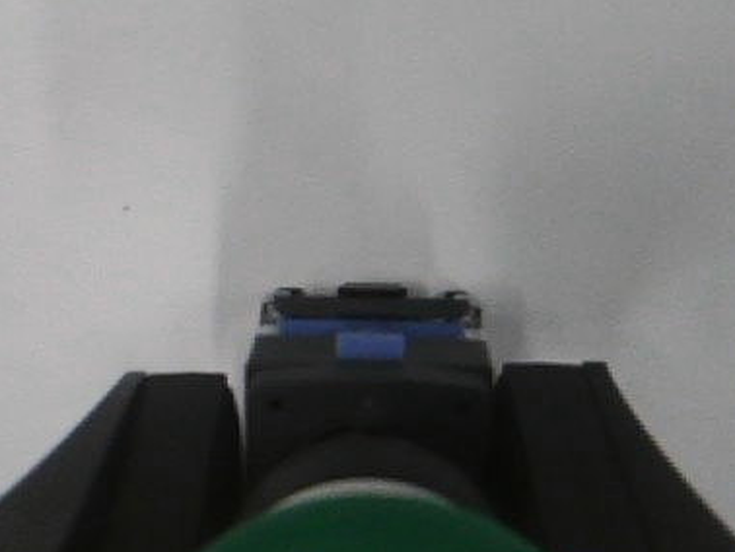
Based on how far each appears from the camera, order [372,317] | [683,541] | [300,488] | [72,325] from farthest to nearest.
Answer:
[72,325] → [372,317] → [300,488] → [683,541]

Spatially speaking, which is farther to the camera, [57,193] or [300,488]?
[57,193]

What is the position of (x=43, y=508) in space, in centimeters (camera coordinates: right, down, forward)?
(-2.9, 2.0, 8.7)

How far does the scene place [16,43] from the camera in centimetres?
14.0

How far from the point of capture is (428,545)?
74 millimetres

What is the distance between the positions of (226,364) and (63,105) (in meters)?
0.047

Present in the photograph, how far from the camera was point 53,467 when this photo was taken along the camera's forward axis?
95 millimetres

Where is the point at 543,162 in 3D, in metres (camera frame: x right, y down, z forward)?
(0.026, -0.017, 0.143)

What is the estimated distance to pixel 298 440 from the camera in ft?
0.370

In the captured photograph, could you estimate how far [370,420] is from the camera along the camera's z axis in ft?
0.371

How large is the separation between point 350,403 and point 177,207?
1.96 inches

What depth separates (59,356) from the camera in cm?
15.2

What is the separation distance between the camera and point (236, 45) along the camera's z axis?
13.9 centimetres

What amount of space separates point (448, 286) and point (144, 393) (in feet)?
0.177

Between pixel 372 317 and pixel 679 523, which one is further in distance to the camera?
pixel 372 317

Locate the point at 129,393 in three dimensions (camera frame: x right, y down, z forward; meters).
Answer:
(-0.027, 0.013, 0.109)

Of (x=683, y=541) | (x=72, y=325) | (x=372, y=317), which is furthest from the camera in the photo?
(x=72, y=325)

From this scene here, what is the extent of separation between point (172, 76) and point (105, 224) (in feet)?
0.082

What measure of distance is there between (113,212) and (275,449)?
52mm

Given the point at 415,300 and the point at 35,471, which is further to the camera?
the point at 415,300

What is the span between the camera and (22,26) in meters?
0.139

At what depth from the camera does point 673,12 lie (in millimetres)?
136
